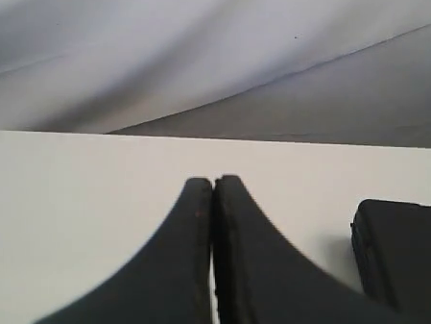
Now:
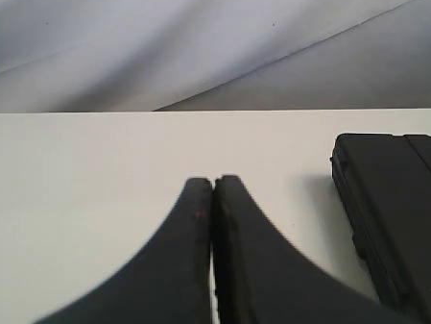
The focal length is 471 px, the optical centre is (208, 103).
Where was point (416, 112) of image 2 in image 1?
out of view
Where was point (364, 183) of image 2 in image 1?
[389, 274]
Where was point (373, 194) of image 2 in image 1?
[399, 293]
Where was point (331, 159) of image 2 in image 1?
[352, 225]
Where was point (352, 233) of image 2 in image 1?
hidden
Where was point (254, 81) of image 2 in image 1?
[271, 92]
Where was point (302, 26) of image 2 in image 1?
[326, 39]
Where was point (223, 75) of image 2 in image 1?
[238, 85]
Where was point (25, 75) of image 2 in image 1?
[33, 75]
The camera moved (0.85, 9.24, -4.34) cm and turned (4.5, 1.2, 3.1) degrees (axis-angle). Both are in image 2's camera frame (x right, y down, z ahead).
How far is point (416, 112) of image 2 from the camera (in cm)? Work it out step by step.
Same point in image 1: out of view, so can't triangulate
Depth ~ 70.1 cm
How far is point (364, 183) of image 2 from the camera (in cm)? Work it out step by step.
Same point in image 1: (389, 274)
Lens distortion: small
Corrected for the turn = (389, 274) rotated by (-4.5, -1.2, -3.1) degrees = (393, 305)
Disparity in y = 305 - 183 = 122 px
Pixels from centre = 305 - 103 = 202 px
Depth = (focal length * move down - pixels from centre * move ahead) / disparity = (471 * 9.24 - 202 * (-4.34)) / 122 = (4352.04 - (-876.68)) / 122 = 5228.72 / 122 = 42.9 cm
